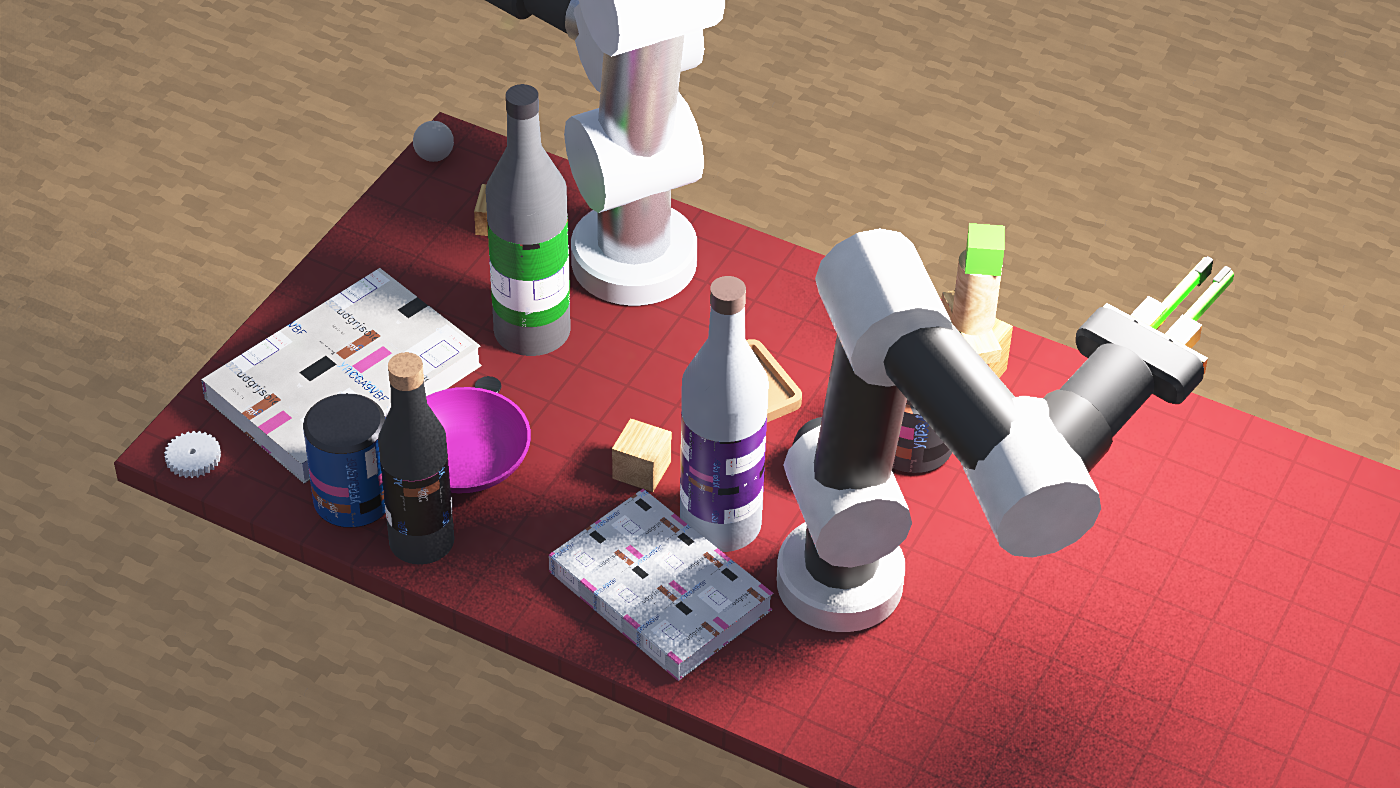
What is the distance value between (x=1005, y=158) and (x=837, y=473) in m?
1.947

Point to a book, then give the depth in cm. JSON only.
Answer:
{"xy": [335, 363], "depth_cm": 255.2}

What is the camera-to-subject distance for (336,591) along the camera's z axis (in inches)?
138.14

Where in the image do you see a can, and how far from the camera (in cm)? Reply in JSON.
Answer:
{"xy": [345, 459], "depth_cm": 237.4}

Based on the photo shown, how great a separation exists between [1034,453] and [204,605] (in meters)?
1.703

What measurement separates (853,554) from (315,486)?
1.645 ft

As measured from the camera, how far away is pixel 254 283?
390.6 cm

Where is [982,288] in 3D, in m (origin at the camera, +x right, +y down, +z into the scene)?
(0.264, -0.098, 2.477)

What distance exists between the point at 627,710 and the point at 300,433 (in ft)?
3.301

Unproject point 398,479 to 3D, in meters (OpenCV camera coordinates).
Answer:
(-0.266, 0.075, 2.337)

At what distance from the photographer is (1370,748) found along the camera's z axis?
7.523 ft

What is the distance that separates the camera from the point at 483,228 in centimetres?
271.2

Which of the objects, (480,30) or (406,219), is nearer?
(406,219)

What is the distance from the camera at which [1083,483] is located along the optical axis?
2.059m

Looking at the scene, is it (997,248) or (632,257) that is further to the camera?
(632,257)

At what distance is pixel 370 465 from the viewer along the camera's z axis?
2.393 metres

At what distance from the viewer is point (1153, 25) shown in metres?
4.354

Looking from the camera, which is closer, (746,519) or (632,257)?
(746,519)

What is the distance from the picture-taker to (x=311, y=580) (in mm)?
3521
